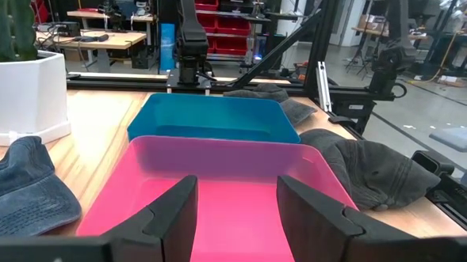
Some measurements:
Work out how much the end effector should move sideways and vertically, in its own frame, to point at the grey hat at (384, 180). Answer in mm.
Shift 236 millimetres to the right and 123 millimetres down.
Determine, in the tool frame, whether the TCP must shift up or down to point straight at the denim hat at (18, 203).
It's down in the gripper's frame.
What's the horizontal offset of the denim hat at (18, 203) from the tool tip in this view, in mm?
It comes to 220 millimetres to the left.
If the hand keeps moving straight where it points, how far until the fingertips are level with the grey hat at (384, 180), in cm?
Approx. 24 centimetres.
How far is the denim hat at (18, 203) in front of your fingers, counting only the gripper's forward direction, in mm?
Roughly 135 millimetres ahead of the tips.
